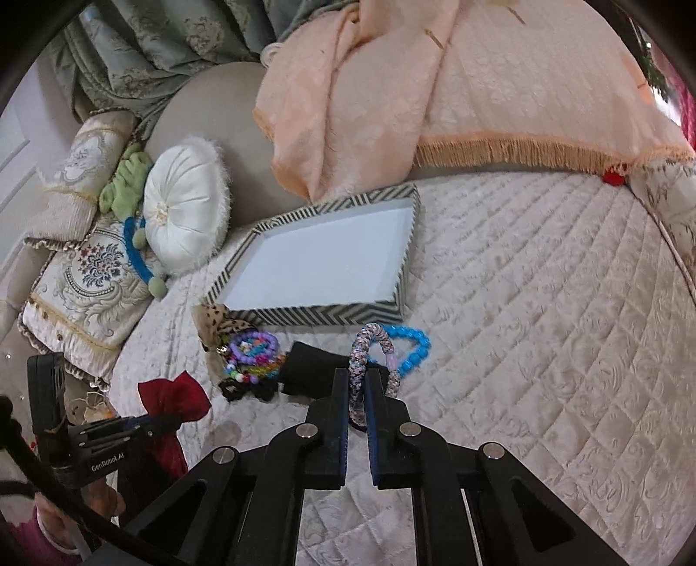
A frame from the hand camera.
1. How far from the camera would you say the surface at x=480, y=220 is? Answer in millimeters. Just the number.
307
2. How far from the camera would you say the surface at x=447, y=249 is? Answer in millimeters. Just the number.
299
3. How far from the camera would you say the surface at x=317, y=497 is? Answer in millimeters. Just the number.
174
4. How far from the camera would you say the surface at x=174, y=303 is? Answer in millimeters. Just the number.
554
